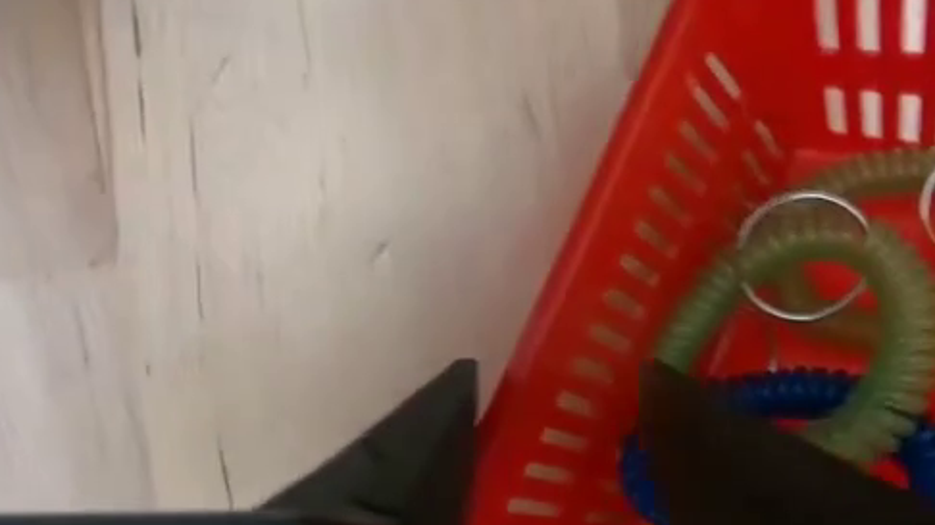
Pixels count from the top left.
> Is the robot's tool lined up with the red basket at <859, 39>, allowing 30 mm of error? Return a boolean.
false
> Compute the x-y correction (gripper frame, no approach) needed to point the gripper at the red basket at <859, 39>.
right: 51 mm, then up: 56 mm
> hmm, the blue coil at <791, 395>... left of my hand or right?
right
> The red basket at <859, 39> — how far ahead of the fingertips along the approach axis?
23 mm
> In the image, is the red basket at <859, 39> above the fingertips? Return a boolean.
true
